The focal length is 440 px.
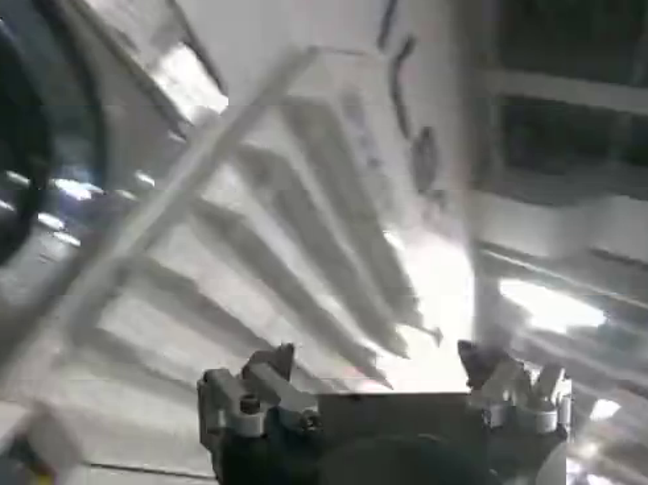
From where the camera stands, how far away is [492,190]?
5074 mm

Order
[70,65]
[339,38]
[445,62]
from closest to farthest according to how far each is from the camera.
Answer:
1. [70,65]
2. [339,38]
3. [445,62]

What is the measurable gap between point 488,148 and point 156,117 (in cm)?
496.4

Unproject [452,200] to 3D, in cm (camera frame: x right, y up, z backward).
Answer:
(141.6, 45.7, -473.7)

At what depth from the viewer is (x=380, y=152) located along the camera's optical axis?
3052 mm

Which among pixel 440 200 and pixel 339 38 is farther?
pixel 440 200

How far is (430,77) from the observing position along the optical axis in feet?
10.95

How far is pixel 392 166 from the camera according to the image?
10.736 feet

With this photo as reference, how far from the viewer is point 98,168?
758 millimetres

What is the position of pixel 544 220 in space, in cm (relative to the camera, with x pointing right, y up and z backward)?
(260.8, 25.8, -496.7)

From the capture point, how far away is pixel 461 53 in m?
3.63

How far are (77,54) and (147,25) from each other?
4.50 inches

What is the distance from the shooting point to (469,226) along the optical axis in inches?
221.04

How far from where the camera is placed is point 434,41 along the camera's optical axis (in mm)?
3187

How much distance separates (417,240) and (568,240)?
2219 mm

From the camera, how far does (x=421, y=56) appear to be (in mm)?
3101

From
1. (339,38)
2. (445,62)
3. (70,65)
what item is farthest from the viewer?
(445,62)

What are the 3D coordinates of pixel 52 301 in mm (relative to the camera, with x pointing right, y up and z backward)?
(-463, -101, -780)

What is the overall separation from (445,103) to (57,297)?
11.621 ft

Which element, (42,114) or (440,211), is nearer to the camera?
(42,114)

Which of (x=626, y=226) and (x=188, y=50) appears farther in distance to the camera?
(x=626, y=226)

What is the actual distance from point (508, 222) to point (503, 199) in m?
0.46

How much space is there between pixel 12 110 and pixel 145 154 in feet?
0.68
